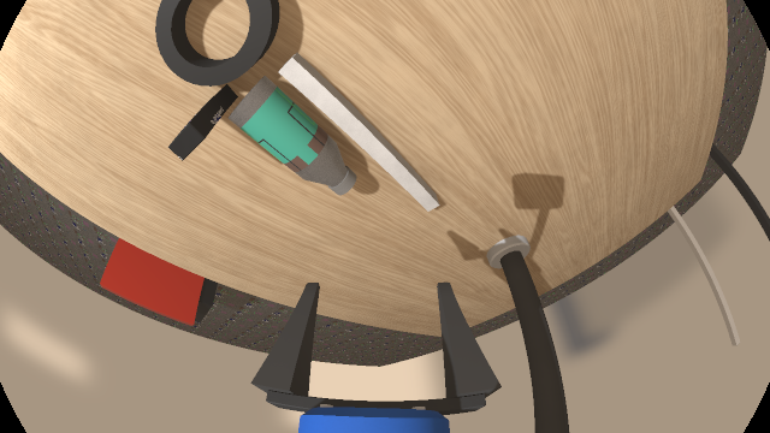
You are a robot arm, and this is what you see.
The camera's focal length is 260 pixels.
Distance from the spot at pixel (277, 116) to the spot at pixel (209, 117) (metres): 0.058 meters
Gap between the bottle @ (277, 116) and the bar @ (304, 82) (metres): 0.011 meters
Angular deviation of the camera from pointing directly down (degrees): 49°
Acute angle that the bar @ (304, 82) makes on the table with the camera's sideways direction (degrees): 53°
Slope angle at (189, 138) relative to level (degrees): 0°
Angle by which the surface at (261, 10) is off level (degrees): 0°
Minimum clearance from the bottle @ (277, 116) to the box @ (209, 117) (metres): 0.005 meters
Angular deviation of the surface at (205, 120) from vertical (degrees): 0°
